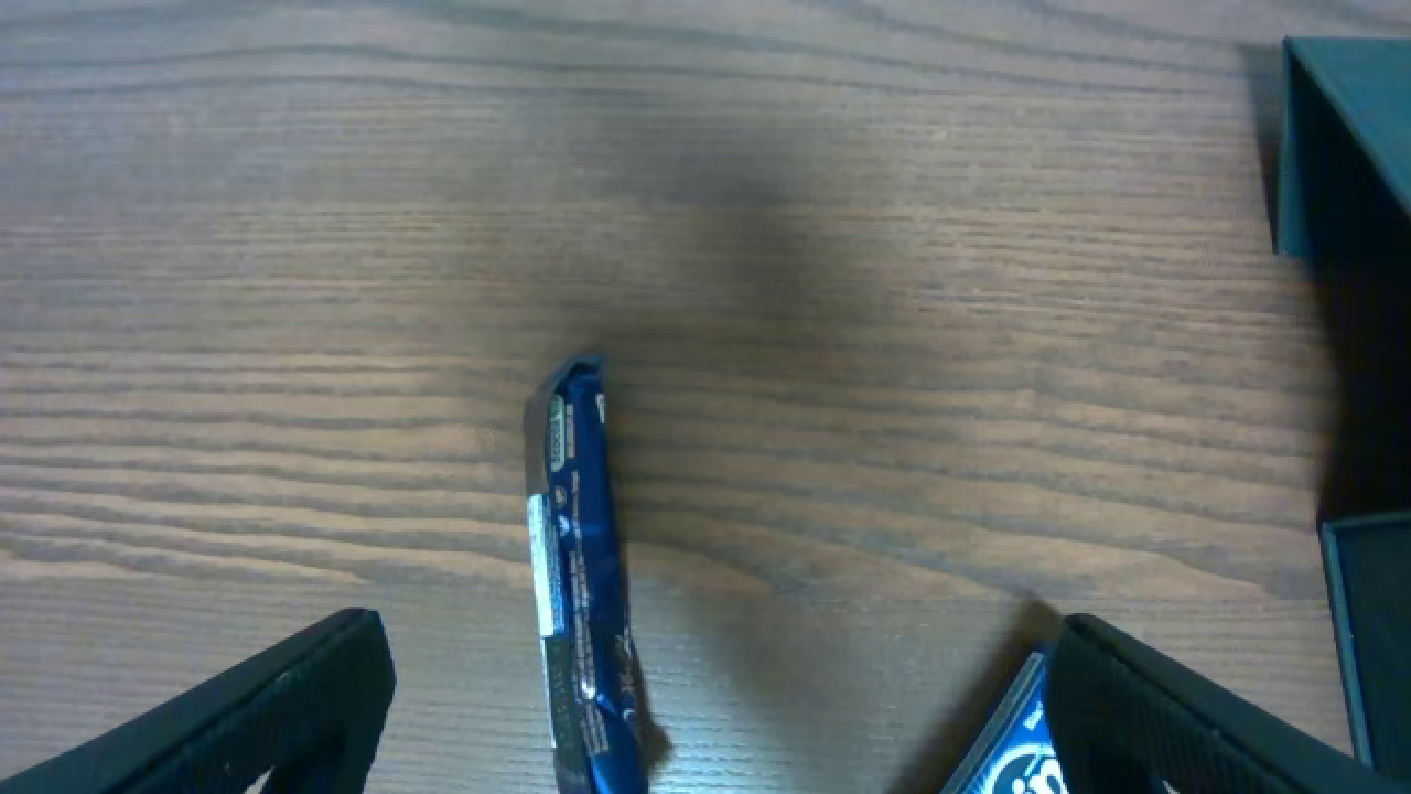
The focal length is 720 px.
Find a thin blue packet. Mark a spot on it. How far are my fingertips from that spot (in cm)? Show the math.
Where the fingertips would meet: pixel (703, 652), depth ≈ 9.5 cm
Thin blue packet: pixel (576, 552), depth ≈ 21.4 cm
Forward = object depth - fingertip depth = 21.4 - 9.5 = 11.9 cm
Right of the fingertips ≈ -3.9 cm
Down from the fingertips ≈ 1.2 cm
Distance = sqrt(forward^2 + right^2 + down^2) = sqrt(11.9^2 + (-3.9)^2 + 1.2^2) = 12.6 cm
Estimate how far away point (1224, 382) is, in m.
0.25
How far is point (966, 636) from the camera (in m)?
0.23
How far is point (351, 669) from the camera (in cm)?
8.8
